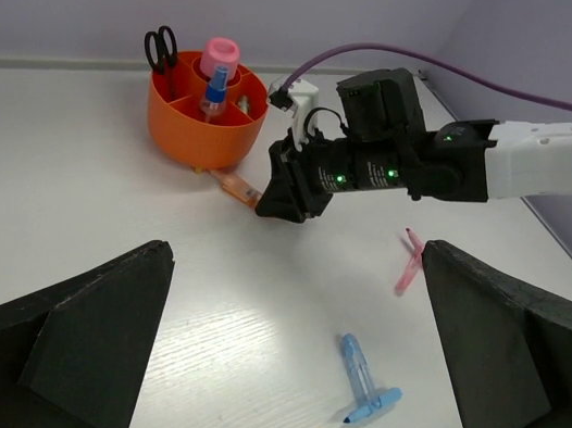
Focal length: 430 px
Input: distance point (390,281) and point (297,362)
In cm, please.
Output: 18.0 cm
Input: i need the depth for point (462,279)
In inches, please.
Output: 4.4 in
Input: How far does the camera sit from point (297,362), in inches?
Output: 18.0 in
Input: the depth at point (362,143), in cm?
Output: 41.7 cm
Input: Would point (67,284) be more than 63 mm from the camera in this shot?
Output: yes
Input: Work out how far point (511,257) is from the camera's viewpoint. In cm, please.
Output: 67.6 cm
